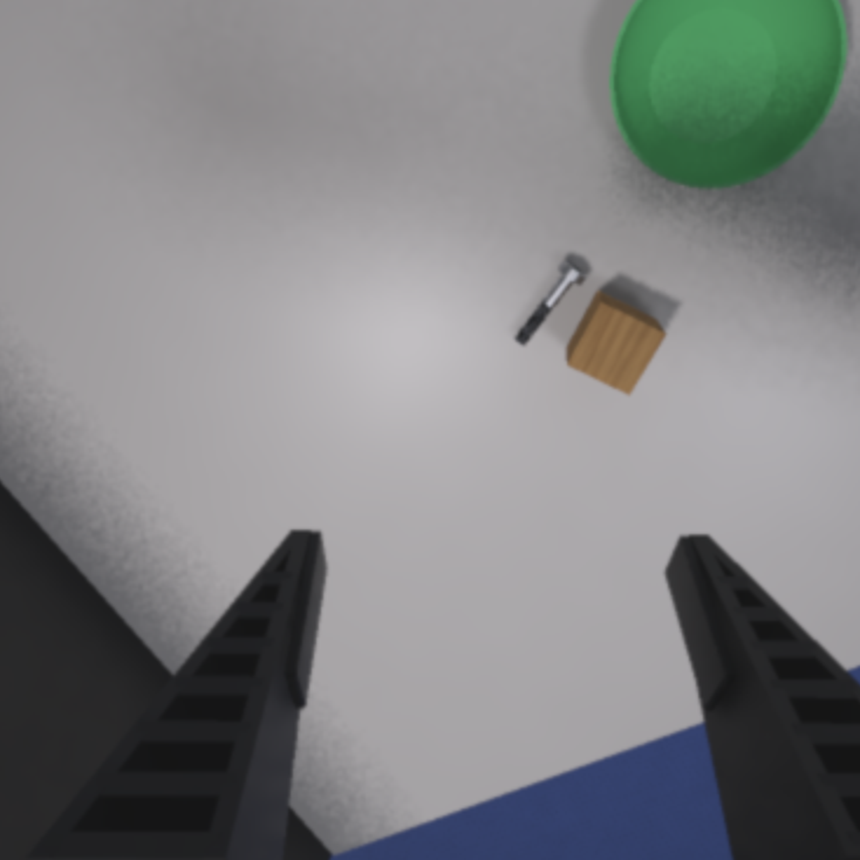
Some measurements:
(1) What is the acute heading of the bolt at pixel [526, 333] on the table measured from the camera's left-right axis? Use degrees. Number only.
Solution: 56
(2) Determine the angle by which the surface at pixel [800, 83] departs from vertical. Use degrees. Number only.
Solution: 43
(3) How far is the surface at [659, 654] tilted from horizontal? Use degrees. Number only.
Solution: 0
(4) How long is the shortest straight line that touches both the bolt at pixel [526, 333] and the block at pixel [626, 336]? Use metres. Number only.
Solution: 0.009
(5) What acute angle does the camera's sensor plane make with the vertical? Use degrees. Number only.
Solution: 66
